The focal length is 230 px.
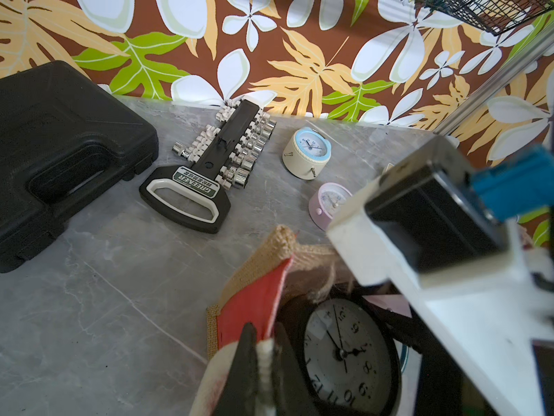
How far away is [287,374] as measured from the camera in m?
0.07

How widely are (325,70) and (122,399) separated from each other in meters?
0.61

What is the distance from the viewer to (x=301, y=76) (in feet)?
1.69

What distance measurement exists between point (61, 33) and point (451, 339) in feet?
1.81

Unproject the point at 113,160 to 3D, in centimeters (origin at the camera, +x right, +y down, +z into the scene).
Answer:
(-21.7, -5.8, 29.2)

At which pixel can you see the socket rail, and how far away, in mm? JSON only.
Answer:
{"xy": [218, 151], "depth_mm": 408}

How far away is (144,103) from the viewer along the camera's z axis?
0.42 metres

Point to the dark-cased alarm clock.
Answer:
(344, 357)

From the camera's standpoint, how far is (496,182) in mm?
68

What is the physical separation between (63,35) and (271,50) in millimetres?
342

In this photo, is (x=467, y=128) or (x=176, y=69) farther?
(x=467, y=128)

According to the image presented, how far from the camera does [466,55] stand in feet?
1.96

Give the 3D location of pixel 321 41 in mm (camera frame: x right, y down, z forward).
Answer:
(86, -309, 464)

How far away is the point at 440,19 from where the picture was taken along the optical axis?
19.72 inches

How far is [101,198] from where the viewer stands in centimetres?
31.1

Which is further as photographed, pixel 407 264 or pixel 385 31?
pixel 385 31

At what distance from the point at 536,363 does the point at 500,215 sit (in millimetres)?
58

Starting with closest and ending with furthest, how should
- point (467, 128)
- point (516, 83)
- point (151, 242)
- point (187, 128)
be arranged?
1. point (151, 242)
2. point (187, 128)
3. point (516, 83)
4. point (467, 128)

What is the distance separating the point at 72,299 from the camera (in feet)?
0.82
